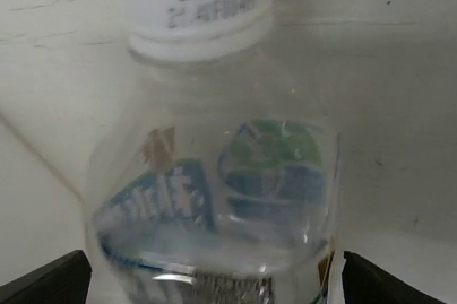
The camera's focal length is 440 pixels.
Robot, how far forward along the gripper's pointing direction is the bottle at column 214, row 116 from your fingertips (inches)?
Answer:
1.2
